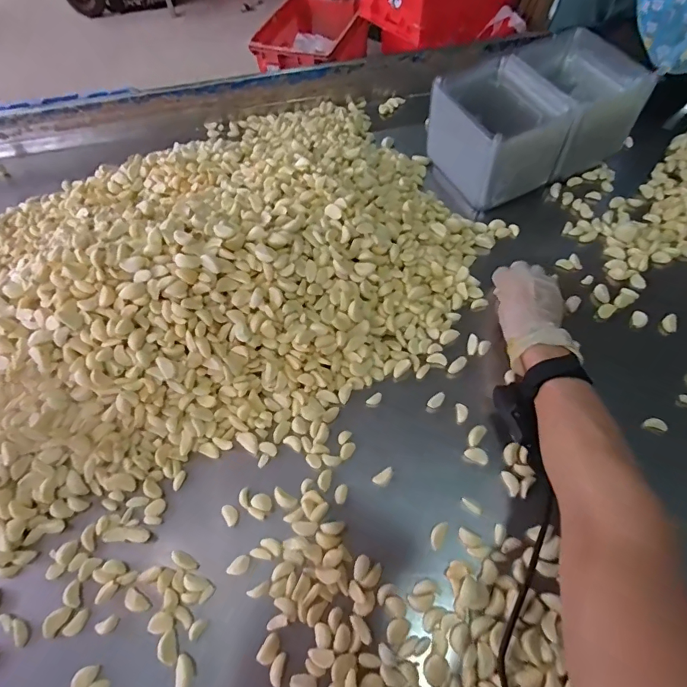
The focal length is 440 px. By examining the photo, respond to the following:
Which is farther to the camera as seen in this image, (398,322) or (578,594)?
(398,322)

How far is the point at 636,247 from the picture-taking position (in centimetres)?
62.6

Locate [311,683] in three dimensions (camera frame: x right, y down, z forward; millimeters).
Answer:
(-29, 306, 393)

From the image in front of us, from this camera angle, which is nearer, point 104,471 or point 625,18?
point 104,471

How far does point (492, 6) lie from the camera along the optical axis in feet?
6.930

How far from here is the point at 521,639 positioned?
39.2cm

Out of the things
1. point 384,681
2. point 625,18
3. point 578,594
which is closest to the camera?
point 578,594

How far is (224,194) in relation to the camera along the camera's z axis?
2.004 feet

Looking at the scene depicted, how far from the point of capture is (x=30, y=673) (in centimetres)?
41.4

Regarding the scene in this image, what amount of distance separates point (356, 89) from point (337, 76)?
4.8 cm

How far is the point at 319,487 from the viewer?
48.1 centimetres

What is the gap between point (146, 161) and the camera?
2.343 feet

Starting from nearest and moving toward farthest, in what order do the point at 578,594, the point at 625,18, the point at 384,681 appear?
the point at 578,594 → the point at 384,681 → the point at 625,18

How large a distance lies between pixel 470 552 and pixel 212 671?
0.271m

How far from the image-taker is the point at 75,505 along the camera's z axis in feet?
1.582

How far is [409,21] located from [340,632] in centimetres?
229.6

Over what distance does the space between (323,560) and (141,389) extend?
0.896 ft

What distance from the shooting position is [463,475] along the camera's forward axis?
49.5 cm

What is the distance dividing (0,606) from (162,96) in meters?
0.802

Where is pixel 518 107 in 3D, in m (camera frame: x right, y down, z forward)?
(0.248, -0.336, 0.618)

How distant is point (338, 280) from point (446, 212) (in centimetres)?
23.4

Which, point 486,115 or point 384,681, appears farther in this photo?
point 486,115

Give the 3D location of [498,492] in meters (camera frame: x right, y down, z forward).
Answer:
(0.168, 0.161, 0.472)
